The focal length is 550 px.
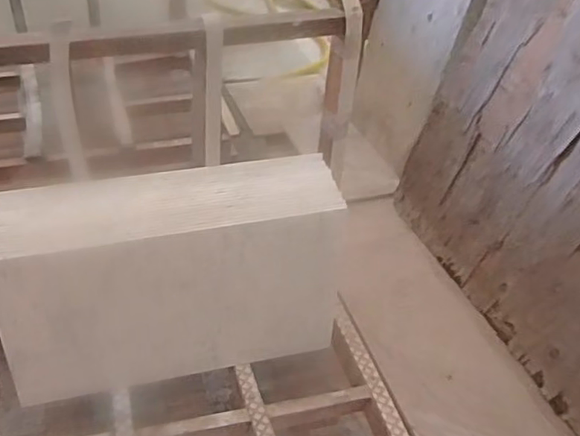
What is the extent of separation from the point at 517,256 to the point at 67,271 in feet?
4.075

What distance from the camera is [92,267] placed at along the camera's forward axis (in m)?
1.106

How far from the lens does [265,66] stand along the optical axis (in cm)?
270.0

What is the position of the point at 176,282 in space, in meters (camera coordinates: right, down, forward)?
(-0.251, 0.143, 1.162)

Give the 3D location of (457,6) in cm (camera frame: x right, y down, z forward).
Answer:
(46.1, -59.4, 184.2)

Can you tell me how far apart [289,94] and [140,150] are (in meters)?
0.948

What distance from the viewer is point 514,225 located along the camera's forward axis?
1693mm

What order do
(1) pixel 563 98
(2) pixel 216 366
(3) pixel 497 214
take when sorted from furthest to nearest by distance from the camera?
(3) pixel 497 214 > (1) pixel 563 98 > (2) pixel 216 366

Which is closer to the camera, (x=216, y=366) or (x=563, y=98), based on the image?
(x=216, y=366)

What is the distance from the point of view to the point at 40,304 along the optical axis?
3.582 feet

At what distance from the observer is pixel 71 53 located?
1066 millimetres

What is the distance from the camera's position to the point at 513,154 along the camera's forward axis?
1.688m

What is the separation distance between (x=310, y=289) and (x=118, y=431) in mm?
574

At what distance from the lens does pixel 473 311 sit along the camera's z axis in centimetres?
178.0

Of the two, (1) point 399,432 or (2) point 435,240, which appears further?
(2) point 435,240

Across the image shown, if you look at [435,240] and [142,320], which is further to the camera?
[435,240]

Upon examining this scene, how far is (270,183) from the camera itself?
130.1 cm

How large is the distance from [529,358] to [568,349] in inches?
4.81

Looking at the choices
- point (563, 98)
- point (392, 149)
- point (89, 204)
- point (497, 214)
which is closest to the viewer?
point (89, 204)

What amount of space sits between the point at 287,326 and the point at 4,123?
1.448m

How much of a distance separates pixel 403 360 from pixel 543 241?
47.9 centimetres

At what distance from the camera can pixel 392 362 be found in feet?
5.115

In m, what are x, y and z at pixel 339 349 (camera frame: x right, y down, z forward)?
(0.117, 0.338, 1.392)
